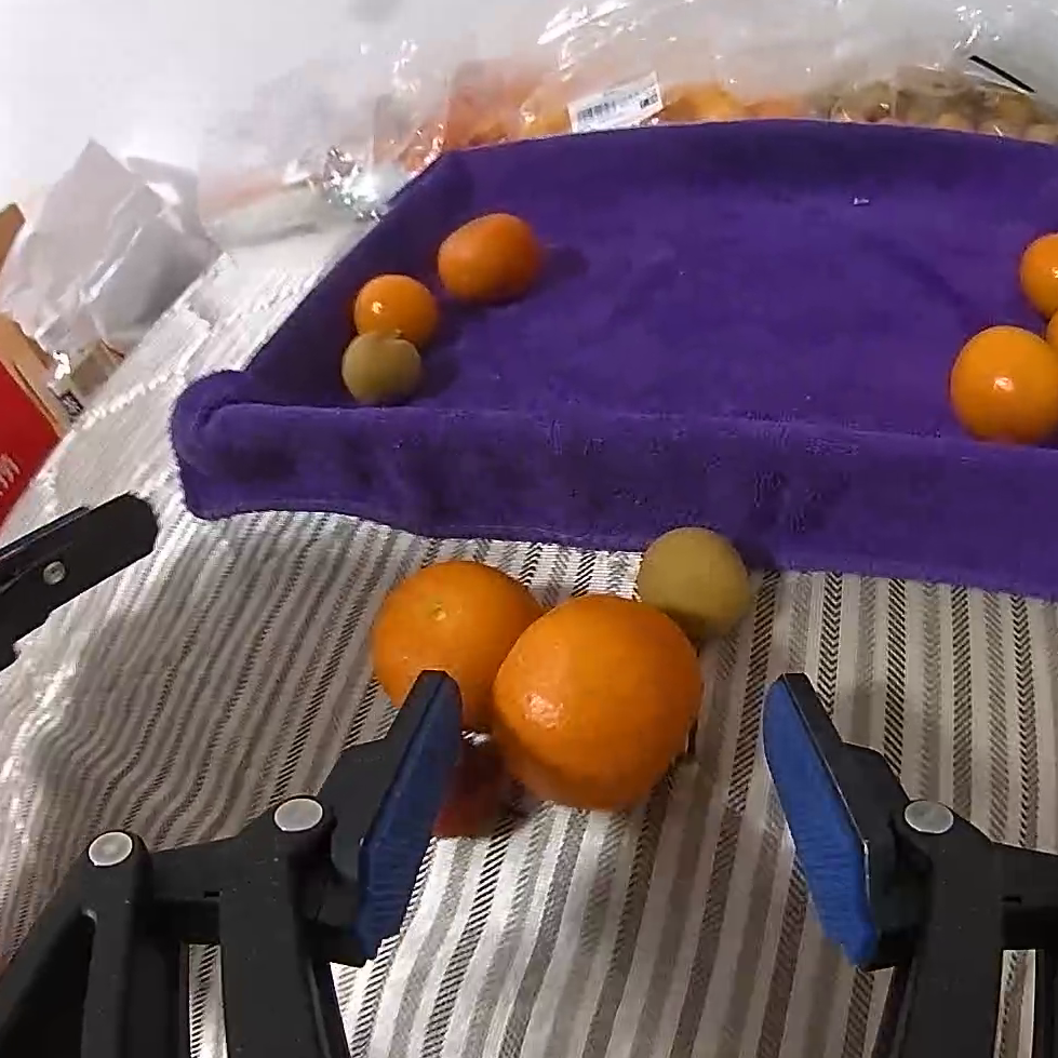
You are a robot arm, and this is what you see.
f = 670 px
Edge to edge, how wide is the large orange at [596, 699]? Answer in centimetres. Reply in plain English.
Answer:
The true width of the large orange at [596, 699] is 3.6 centimeters.
